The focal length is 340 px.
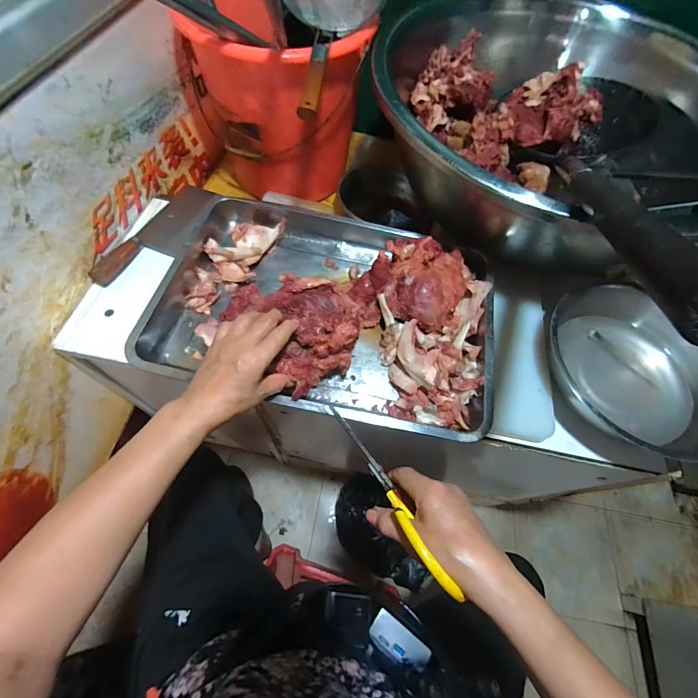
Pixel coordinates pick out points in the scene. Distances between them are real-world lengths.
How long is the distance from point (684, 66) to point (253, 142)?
0.750 meters

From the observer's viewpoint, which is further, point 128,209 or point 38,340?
point 128,209

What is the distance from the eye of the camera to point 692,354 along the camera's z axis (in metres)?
0.543

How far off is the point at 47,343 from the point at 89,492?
0.368 meters

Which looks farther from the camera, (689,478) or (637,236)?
(689,478)

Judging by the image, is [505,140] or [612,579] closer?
[505,140]

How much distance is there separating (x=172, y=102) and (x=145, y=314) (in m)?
0.530

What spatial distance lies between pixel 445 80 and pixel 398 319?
1.724ft

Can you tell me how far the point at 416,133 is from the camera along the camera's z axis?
1.561 ft

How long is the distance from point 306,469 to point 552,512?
2.634 feet

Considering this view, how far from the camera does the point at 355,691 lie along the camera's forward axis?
304 millimetres

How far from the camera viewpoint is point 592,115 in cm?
68.0

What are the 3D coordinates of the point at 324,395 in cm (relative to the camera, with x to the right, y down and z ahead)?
(-3.5, 6.6, 49.0)

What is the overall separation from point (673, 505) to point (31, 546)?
1.691 m

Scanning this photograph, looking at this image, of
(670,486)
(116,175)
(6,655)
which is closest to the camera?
(6,655)

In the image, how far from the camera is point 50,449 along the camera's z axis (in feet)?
1.885

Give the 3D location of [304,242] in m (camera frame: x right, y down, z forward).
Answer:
(-0.082, -0.196, 0.630)

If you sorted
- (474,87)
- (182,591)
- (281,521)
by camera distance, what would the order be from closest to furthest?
(182,591), (474,87), (281,521)

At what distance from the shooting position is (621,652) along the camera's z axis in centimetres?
100.9

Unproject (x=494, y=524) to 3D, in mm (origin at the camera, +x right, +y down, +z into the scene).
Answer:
(456, 550, 1075)

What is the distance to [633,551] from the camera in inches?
43.97

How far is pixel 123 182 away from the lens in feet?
2.046

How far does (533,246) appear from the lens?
0.595 m
